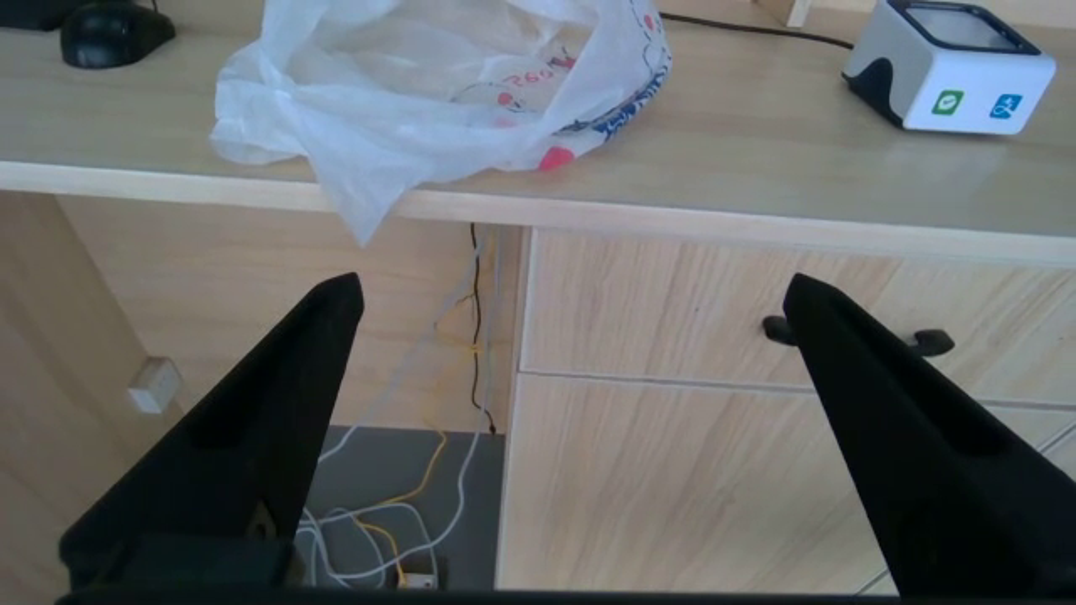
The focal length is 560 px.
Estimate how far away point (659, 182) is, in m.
0.334
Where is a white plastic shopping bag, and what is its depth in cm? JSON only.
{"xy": [479, 81], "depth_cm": 42.8}
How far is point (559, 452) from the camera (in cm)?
48.6
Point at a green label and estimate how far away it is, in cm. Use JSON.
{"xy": [950, 98], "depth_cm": 40.8}
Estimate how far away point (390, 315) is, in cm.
101.6
